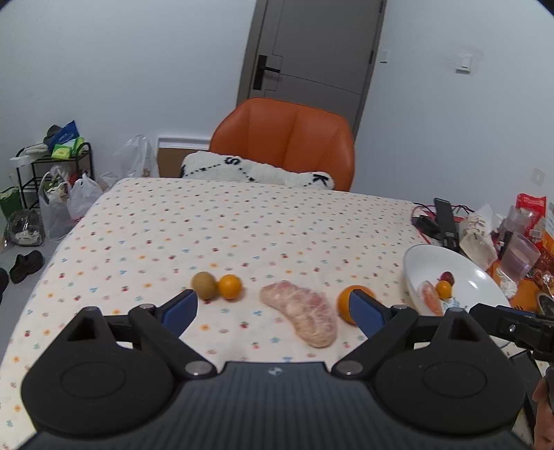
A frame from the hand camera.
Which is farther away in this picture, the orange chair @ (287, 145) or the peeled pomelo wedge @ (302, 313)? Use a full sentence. From the camera's viewpoint, the farther of the orange chair @ (287, 145) and the peeled pomelo wedge @ (302, 313) is the orange chair.
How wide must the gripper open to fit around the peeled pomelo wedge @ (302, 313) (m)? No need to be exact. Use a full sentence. The peeled pomelo wedge @ (302, 313) has a width of 0.04m.
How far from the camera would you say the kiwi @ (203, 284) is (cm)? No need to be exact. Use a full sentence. Seen from the camera, the kiwi @ (203, 284) lies at a depth of 24cm.
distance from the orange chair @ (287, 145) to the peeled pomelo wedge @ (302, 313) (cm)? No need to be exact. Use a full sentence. Taking depth into account, the orange chair @ (287, 145) and the peeled pomelo wedge @ (302, 313) are 70cm apart.
